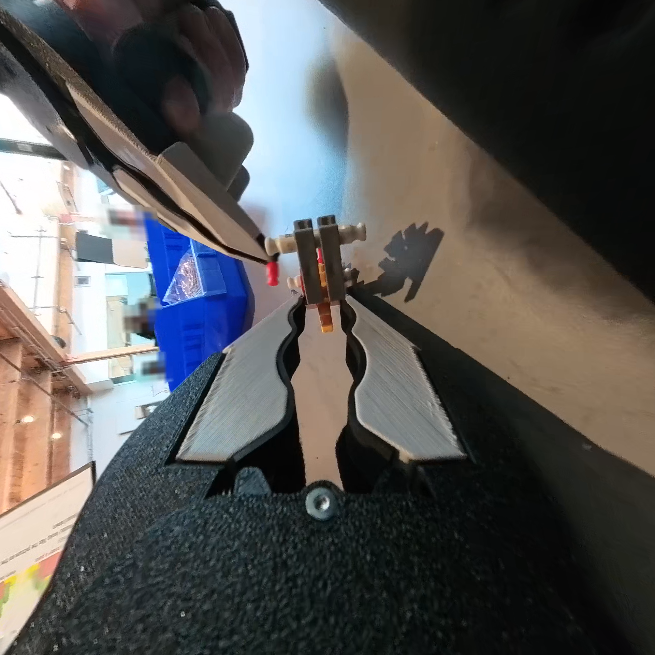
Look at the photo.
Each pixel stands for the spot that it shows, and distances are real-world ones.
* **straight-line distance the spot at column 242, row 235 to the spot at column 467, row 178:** 10 cm
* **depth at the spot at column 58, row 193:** 482 cm
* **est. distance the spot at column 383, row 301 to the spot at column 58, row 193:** 708 cm
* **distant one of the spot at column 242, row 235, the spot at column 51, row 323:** the spot at column 51, row 323
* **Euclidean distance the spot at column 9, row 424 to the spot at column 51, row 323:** 176 cm
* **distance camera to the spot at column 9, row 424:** 394 cm
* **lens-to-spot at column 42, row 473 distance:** 424 cm
